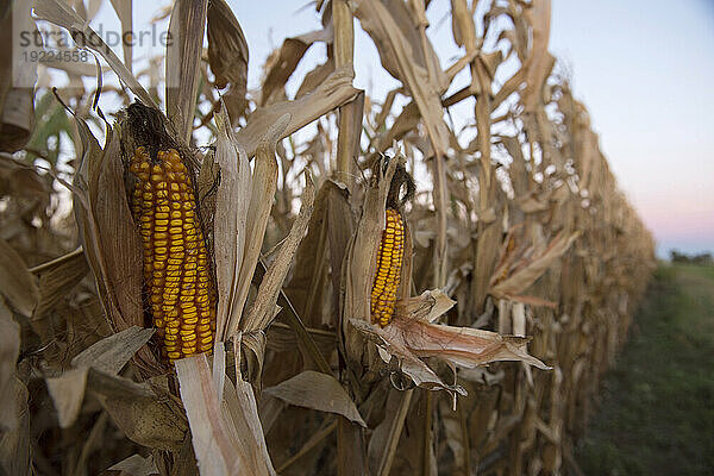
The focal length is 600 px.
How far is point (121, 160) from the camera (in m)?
0.39
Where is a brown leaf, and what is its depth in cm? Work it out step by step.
Position in the image: (317, 394)
Edges: (264, 389), (365, 424)
Apparent span = sqrt((365 - 264)^2 + (424 - 389)^2) = 107 px
Actual span ≈ 9.4 cm
Depth = focal length * actual span / apparent span = 600 * 9.4 / 107 = 52.7 cm
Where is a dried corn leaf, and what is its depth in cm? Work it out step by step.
Position in the image: (231, 224)
Edges: (224, 110), (224, 338)
Apparent span = 338 - 110 = 228 px
Actual span ≈ 15.2 cm
Depth = focal length * actual span / apparent span = 600 * 15.2 / 228 = 40.0 cm
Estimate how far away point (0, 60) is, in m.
0.32
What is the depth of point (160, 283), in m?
0.39
